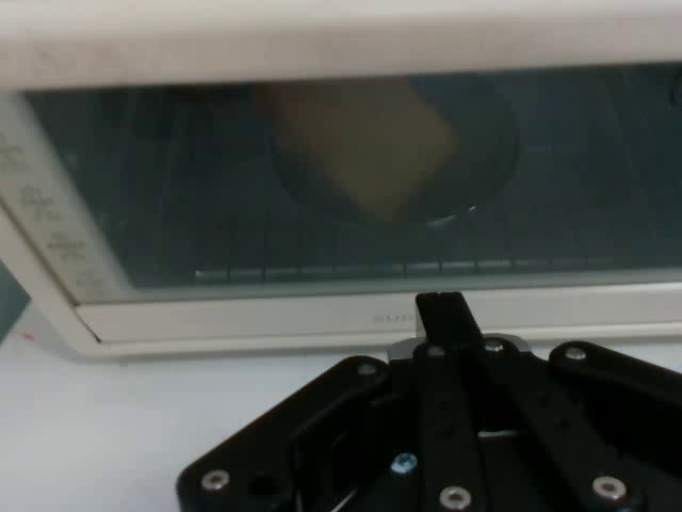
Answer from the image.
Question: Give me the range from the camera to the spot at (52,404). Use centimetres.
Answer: 42.8 cm

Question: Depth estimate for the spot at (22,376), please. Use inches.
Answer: 17.5 in

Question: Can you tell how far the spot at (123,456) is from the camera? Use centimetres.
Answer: 40.2 cm

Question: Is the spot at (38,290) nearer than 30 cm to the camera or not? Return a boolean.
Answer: false

